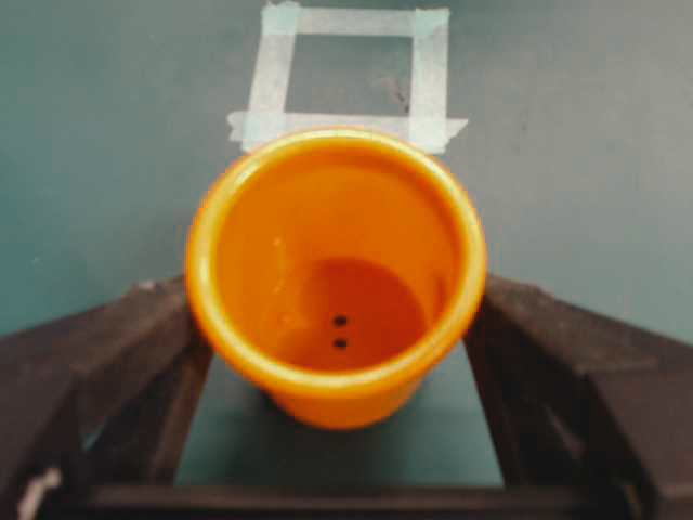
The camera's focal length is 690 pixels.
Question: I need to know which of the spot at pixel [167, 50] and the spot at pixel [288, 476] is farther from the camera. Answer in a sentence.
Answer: Of the spot at pixel [167, 50] and the spot at pixel [288, 476], the camera is farther from the spot at pixel [167, 50].

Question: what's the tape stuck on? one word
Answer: Table

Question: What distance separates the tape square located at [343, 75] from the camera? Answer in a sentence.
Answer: The distance between the lens and the tape square located at [343, 75] is 21.8 cm.

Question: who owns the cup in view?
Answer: Can't tell from the photo.

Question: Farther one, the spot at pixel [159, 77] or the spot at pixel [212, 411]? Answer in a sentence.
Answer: Of the spot at pixel [159, 77] and the spot at pixel [212, 411], the one farther from the camera is the spot at pixel [159, 77].

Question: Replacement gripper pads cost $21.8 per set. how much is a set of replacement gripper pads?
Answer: $21.8 per set

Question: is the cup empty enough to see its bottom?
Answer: Yes, the bottom of the cup is visible.

